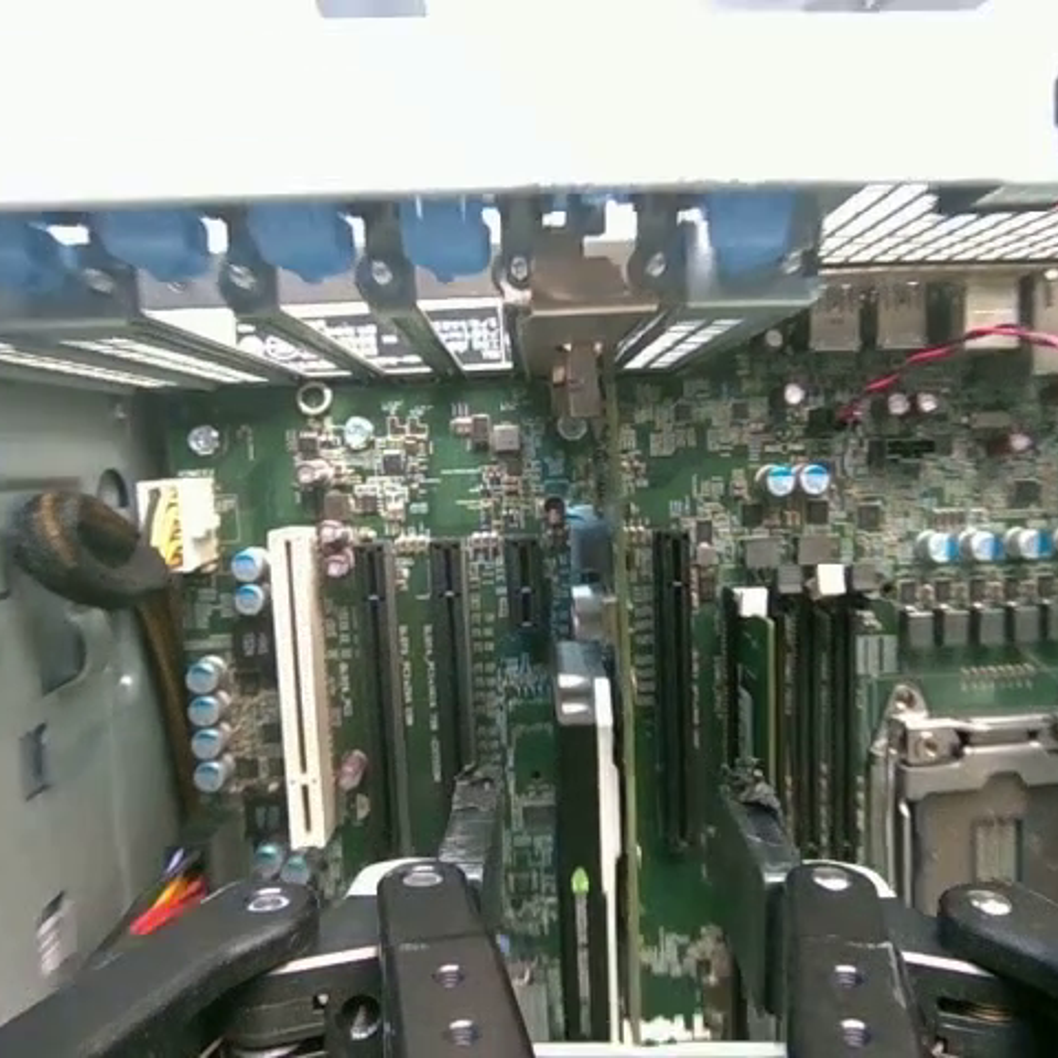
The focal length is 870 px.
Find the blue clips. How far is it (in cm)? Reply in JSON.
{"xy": [450, 230], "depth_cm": 11.7}
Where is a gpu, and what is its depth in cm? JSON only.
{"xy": [589, 860], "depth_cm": 17.6}
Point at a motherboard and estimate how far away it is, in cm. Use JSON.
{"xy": [748, 486], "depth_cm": 24.3}
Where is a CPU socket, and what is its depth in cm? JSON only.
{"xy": [1003, 794], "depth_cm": 25.2}
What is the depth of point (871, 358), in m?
0.239
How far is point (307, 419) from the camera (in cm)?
23.6
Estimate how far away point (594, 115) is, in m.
0.087
